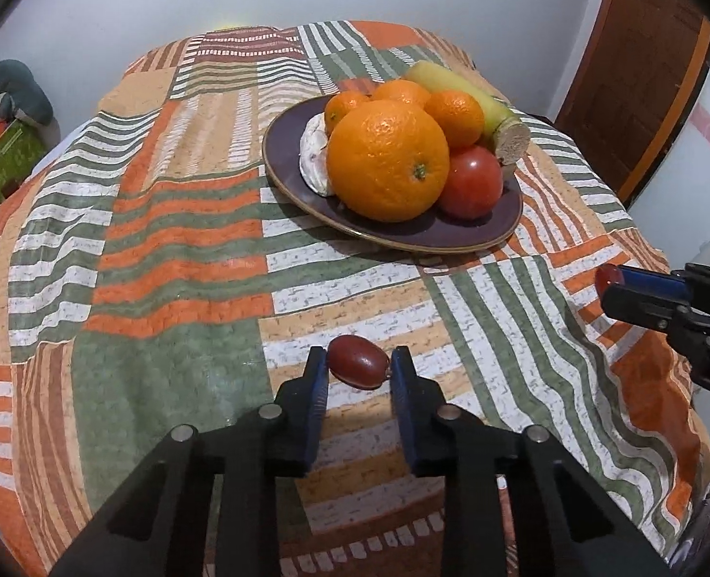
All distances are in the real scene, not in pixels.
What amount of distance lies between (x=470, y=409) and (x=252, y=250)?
134mm

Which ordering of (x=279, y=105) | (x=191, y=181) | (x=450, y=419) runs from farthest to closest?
(x=279, y=105), (x=191, y=181), (x=450, y=419)

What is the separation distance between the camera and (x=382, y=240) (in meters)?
0.14

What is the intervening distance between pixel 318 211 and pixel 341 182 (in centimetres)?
1.9

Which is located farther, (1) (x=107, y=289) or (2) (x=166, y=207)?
(2) (x=166, y=207)

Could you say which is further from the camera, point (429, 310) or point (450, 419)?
point (429, 310)

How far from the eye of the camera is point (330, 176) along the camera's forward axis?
5.62 inches

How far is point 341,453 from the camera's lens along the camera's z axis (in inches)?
4.05

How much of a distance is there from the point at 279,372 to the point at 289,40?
0.54 m

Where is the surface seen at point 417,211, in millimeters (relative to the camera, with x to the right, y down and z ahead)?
(32, -39, 147)

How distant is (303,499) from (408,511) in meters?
0.04

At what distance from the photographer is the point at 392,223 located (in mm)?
164

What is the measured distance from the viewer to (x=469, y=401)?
11.8 cm

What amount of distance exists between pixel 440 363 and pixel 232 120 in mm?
271

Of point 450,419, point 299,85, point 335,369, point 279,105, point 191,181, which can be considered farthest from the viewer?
point 299,85

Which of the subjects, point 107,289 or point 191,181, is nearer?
point 107,289

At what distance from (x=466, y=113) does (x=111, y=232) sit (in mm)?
236

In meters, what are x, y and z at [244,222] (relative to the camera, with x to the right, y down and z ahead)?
(-0.064, -0.038, 0.161)

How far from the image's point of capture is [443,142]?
0.14 metres

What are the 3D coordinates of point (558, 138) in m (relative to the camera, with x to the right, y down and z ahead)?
(0.276, -0.202, 0.294)

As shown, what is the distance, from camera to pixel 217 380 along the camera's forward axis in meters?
0.11

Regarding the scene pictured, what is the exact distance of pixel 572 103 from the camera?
130.6 centimetres

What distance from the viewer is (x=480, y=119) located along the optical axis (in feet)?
0.46
